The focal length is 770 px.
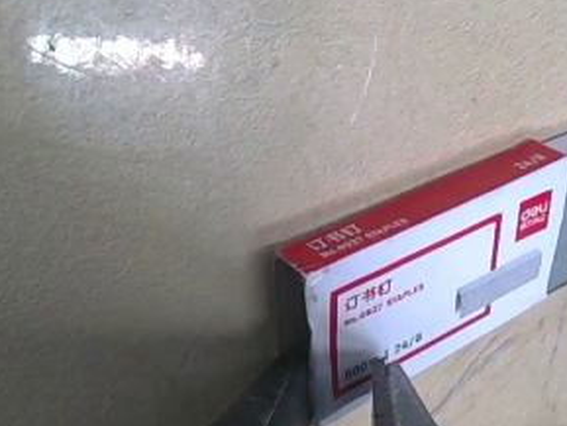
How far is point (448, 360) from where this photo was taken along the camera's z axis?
7.22 inches

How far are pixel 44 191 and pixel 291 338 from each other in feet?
0.18

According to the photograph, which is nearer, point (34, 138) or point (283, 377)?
point (34, 138)

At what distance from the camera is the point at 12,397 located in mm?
118

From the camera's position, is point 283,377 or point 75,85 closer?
point 75,85

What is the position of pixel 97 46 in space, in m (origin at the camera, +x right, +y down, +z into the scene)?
(-0.023, -0.021, 0.102)

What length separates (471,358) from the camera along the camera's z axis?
7.46 inches

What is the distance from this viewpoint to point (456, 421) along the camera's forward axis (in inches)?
7.86

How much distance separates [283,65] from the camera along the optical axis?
119 mm

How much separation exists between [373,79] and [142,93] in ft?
0.14

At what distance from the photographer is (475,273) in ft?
0.50

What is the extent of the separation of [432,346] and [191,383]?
2.00 inches

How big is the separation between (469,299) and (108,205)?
0.261 feet

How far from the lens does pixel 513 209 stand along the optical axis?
15.1cm

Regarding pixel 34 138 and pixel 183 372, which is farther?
pixel 183 372

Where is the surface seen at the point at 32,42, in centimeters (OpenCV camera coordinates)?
(-3.0, -2.0, 9.7)

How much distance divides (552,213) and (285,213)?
0.209ft

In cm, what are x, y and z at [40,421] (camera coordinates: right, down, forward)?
(-3.7, 3.2, 12.3)

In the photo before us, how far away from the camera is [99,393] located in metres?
0.13

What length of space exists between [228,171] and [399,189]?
0.04m

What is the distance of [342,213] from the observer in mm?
140
